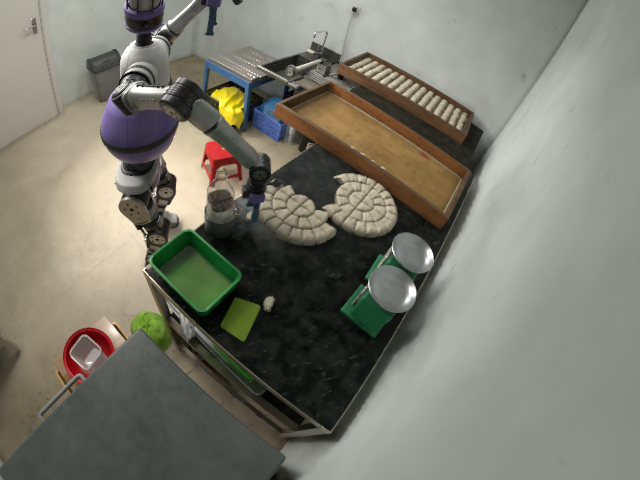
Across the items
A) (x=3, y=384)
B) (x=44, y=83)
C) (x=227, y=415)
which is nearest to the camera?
(x=227, y=415)

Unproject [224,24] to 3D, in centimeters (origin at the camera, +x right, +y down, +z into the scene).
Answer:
(-107.1, -241.6, 300.8)

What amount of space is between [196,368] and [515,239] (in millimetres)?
1630

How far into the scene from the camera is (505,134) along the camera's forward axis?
6.213ft

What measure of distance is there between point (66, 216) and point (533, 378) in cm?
261.2

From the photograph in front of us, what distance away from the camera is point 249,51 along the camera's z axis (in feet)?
8.891

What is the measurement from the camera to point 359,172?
4.872ft

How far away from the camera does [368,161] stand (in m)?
1.423

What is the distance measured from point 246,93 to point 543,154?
2338 millimetres

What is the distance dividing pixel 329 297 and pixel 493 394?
726 mm

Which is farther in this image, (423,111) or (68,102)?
(68,102)

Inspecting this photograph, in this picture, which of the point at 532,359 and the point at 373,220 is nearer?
the point at 532,359

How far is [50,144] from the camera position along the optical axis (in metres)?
2.150

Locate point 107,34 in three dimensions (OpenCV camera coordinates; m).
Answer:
(-2.137, -2.067, 2.340)

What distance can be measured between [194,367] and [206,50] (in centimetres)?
358.3

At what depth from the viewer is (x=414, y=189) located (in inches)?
59.44

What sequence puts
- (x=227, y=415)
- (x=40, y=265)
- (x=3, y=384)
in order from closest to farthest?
(x=227, y=415)
(x=3, y=384)
(x=40, y=265)

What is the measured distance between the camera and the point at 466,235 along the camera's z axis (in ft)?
4.074

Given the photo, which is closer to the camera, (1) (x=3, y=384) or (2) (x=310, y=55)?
(1) (x=3, y=384)

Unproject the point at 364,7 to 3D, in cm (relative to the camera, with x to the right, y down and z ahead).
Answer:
(36.2, -189.3, 218.1)

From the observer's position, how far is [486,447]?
0.302 m

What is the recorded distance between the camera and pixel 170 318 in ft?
4.099

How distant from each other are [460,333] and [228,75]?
2.686 metres
